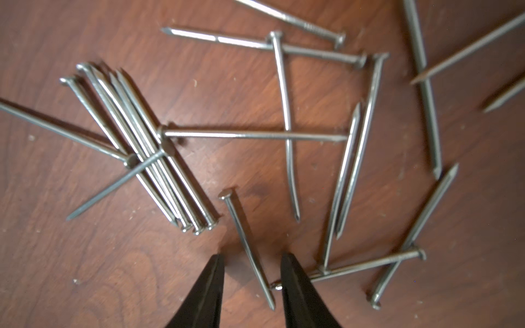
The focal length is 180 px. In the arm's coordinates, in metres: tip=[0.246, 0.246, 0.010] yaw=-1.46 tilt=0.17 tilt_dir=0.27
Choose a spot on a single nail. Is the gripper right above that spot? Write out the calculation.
Single nail: at (247, 247)
Spot straight below the gripper: (254, 266)
Offset right in the picture ~ -0.004 m
Offset up in the picture ~ 0.011 m
Picture right, in the arm's axes = (cos(yaw), sin(yaw)) = (cos(-1.46), sin(-1.46)) = (0.111, -0.994)
Picture up, in the arm's axes = (-sin(yaw), cos(yaw)) = (0.994, 0.111)
Move = offset right * picture right + offset up * picture up = -0.004 * (0.111, -0.994) + 0.011 * (0.994, 0.111) = (0.010, 0.005) m
New position = tip + move = (0.246, 0.246) + (0.010, 0.005) = (0.256, 0.251) m
Distance to move = sqrt(0.010**2 + 0.005**2) = 0.011 m
Lined up (within 0.02 m)? 0.011 < 0.02, so yes
